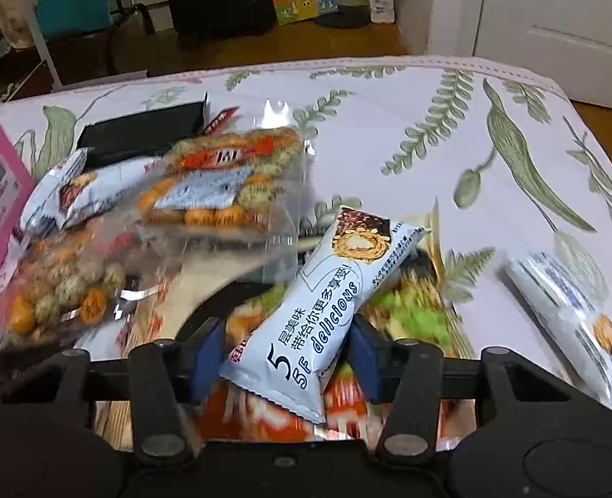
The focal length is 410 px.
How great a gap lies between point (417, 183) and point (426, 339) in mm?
138

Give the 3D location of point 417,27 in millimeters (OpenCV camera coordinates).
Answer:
(368, -705, 1158)

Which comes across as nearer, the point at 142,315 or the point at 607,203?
the point at 142,315

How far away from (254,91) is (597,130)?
1.25 m

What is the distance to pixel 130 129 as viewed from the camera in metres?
0.32

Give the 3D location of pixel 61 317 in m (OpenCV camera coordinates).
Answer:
(-0.127, 0.037, 0.186)

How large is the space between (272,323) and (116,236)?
0.11 m

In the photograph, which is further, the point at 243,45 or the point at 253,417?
the point at 243,45

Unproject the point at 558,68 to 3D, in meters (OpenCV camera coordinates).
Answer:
(0.810, -0.557, 1.038)

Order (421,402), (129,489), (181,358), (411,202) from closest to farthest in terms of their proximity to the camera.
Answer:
(129,489)
(421,402)
(181,358)
(411,202)

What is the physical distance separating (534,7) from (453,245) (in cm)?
110.8

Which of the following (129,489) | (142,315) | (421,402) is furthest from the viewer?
(142,315)

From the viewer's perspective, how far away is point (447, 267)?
0.23 meters

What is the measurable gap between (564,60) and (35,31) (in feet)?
5.59

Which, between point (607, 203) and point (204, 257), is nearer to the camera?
point (204, 257)

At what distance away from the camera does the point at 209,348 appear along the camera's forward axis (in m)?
0.12

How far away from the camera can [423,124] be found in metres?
0.31

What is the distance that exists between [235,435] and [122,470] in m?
0.11

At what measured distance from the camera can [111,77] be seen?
3.849ft

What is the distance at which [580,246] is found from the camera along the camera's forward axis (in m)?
0.23

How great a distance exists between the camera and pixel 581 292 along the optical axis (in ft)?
0.61

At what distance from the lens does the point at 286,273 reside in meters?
0.19

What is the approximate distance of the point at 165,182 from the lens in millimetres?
218
